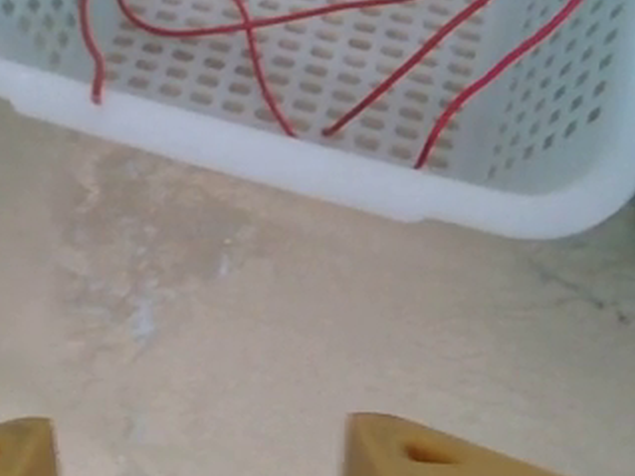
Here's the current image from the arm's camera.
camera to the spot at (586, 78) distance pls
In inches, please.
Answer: Roughly 11.6 inches.
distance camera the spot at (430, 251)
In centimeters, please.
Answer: Roughly 35.4 centimeters.
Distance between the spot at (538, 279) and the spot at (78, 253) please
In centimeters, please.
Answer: Roughly 20.1 centimeters.
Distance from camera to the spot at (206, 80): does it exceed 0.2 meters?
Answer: Yes.
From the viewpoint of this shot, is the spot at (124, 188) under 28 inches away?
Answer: Yes.
